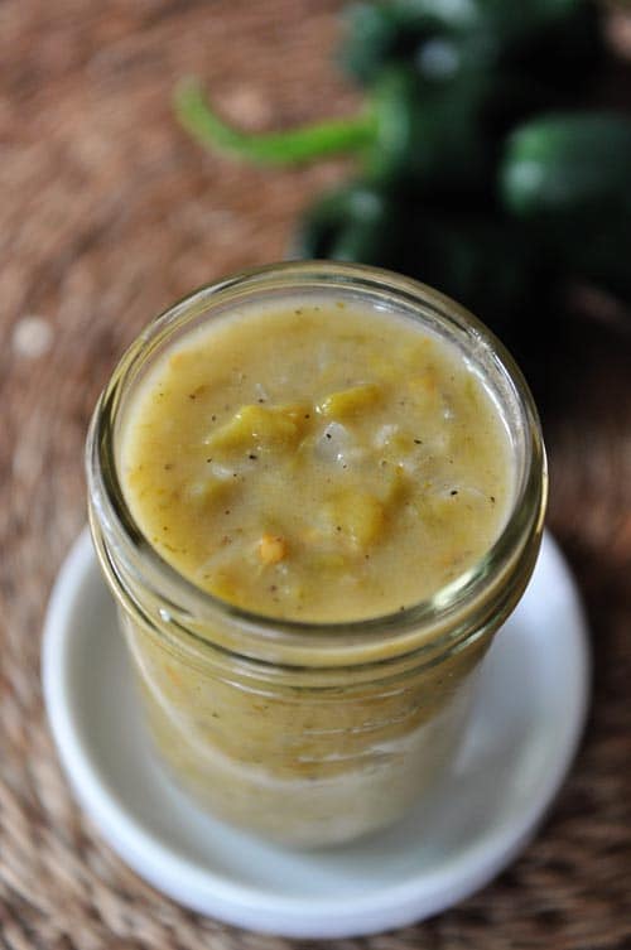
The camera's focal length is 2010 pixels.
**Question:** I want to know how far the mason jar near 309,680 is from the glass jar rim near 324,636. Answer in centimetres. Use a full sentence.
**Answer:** The distance from the mason jar near 309,680 to the glass jar rim near 324,636 is 1.4 centimetres.

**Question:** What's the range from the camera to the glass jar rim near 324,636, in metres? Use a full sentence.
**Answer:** From the viewpoint of this photo, the glass jar rim near 324,636 is 0.351 metres away.

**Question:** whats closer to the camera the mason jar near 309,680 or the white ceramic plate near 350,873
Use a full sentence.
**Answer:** For the mason jar near 309,680 versus the white ceramic plate near 350,873, closer to the camera is the mason jar.

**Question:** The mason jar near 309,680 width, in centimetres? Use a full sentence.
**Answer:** Edge to edge, the mason jar near 309,680 spans 7.4 centimetres.

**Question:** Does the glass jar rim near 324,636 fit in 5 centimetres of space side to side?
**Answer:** no

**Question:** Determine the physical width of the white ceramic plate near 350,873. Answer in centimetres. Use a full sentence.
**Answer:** Edge to edge, the white ceramic plate near 350,873 spans 10.7 centimetres.

